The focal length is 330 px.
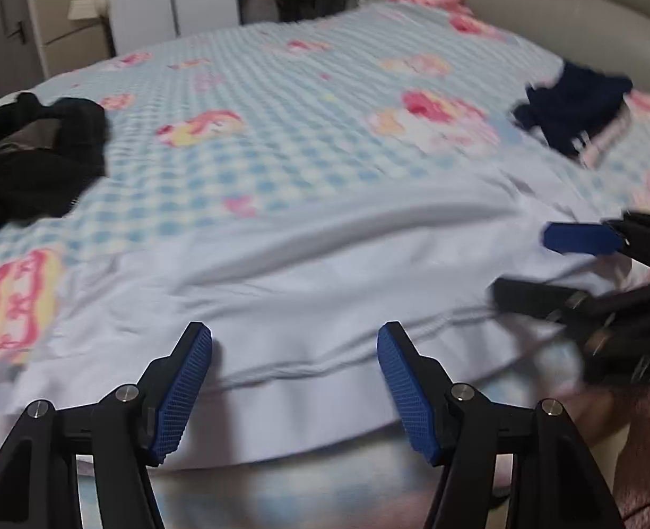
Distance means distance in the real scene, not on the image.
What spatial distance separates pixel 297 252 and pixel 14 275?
0.231m

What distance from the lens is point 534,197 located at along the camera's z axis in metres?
0.224

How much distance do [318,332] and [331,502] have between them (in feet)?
0.245

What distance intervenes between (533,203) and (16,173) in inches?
19.16

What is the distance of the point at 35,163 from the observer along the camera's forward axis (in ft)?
0.756

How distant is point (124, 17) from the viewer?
1.218 meters

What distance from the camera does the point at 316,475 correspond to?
0.117 metres

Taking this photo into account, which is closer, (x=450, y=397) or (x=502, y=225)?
(x=450, y=397)

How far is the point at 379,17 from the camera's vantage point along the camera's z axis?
0.846m

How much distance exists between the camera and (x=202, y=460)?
103mm

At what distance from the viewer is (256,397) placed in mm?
117

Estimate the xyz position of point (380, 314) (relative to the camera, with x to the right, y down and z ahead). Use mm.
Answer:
(25, 22, 144)

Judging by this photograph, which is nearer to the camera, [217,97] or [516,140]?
[516,140]

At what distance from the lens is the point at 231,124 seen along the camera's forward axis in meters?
0.371

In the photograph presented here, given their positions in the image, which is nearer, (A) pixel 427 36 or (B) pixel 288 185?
(B) pixel 288 185

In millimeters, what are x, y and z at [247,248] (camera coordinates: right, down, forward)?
(-39, -8, 162)

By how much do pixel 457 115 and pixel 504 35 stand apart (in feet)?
1.839

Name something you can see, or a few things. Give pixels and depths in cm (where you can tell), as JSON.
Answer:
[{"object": "dark navy garment", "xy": [571, 109]}, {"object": "pale lilac garment", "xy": [327, 263], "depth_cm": 16.9}, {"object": "bed", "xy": [301, 65], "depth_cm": 61.3}]
